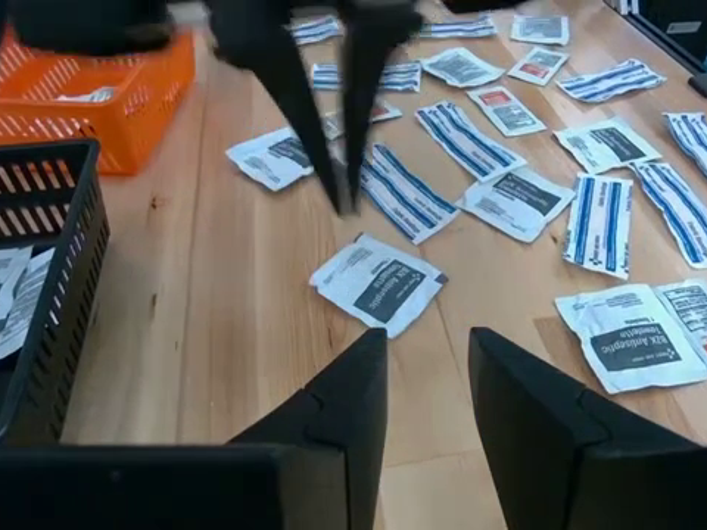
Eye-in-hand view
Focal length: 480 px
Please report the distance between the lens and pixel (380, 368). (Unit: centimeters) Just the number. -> 8.4
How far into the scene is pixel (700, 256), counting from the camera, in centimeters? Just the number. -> 24.8
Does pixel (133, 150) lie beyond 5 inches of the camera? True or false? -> true
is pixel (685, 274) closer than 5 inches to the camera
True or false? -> false
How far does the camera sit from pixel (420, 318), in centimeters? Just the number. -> 23.1
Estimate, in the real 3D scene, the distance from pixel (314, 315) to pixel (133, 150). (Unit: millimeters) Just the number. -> 162
